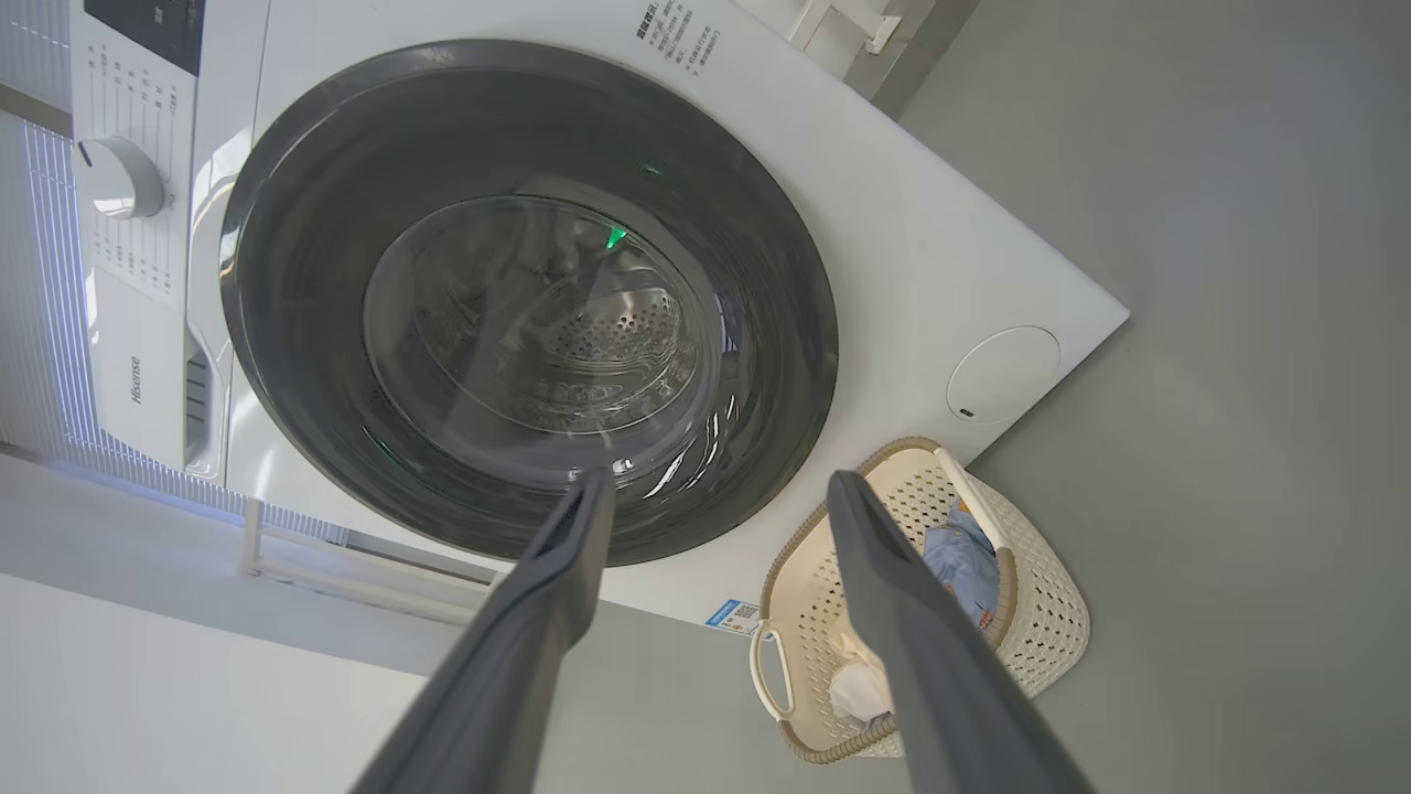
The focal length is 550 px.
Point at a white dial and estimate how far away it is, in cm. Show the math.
Position in the image: (116, 178)
Edge pixels: (116, 137), (121, 219)
Apparent size = √((121 − 116)² + (219 − 137)²) = 82 px
True size ≈ 5.1 cm
Depth = focal length × true size ÷ apparent size = 550 × 5.1 ÷ 82 = 34.2 cm
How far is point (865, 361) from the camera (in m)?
0.485
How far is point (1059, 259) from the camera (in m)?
0.439
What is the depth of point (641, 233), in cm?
40.2
